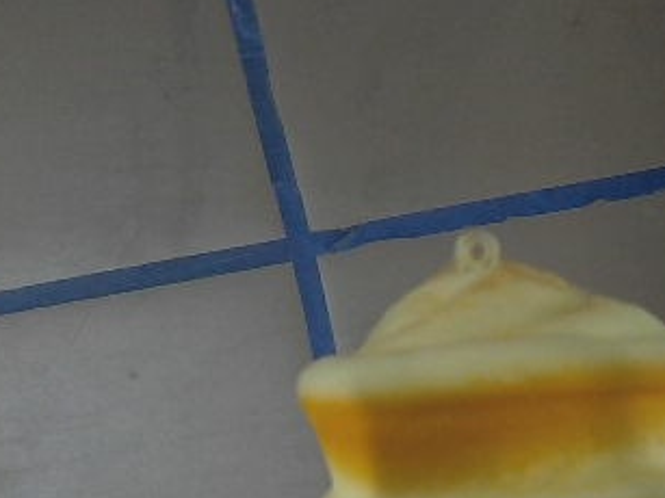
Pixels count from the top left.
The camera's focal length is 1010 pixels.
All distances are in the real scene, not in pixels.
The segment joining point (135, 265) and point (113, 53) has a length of 8.3 centimeters.
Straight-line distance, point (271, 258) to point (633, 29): 16.9 centimeters.
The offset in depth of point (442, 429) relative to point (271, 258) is -28.8 centimeters.
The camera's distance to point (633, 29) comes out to 38.3 centimeters.
